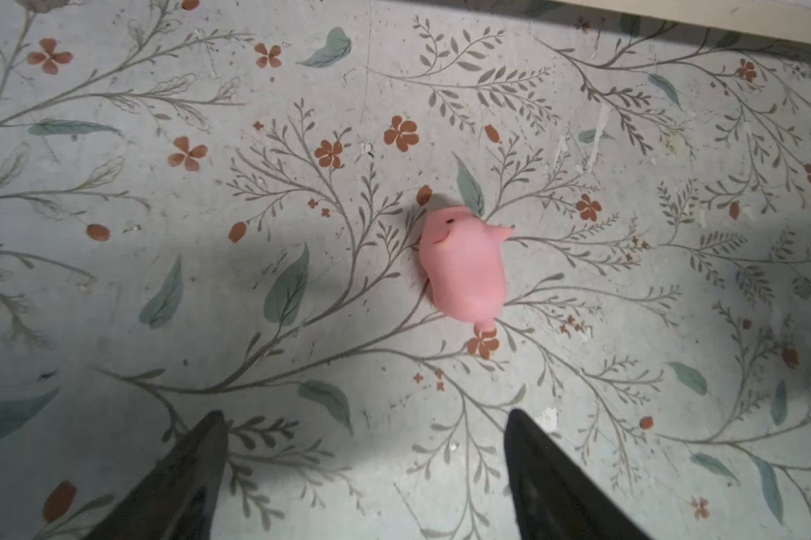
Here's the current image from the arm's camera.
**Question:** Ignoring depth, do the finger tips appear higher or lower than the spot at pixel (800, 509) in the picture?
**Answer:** higher

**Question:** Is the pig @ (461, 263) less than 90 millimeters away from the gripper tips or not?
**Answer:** yes

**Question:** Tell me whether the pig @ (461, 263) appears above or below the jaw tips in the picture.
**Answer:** above

